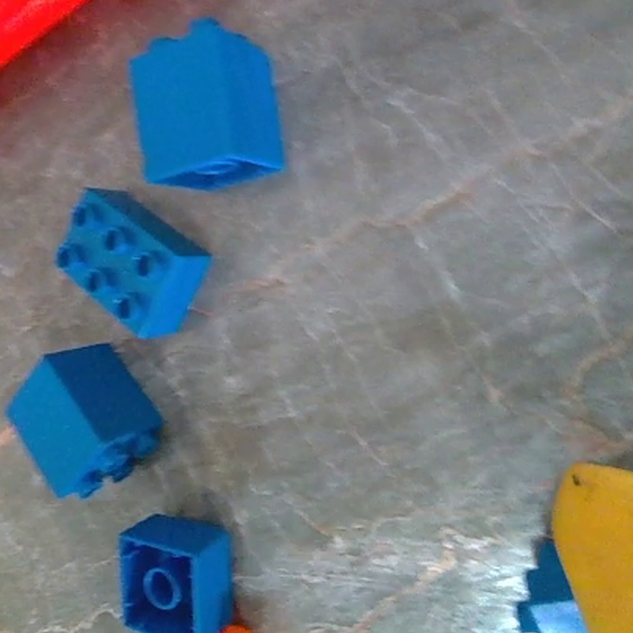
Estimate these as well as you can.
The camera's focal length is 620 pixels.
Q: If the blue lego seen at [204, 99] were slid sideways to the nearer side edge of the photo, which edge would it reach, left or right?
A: Left.
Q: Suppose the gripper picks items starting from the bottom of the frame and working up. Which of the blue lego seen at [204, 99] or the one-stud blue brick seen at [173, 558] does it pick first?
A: The one-stud blue brick.
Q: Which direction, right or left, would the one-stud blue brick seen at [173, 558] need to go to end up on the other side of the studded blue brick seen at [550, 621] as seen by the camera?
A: Right.
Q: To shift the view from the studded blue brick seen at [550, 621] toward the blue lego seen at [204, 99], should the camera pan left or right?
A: Left.
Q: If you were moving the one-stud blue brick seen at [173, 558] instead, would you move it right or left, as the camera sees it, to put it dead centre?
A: Right.
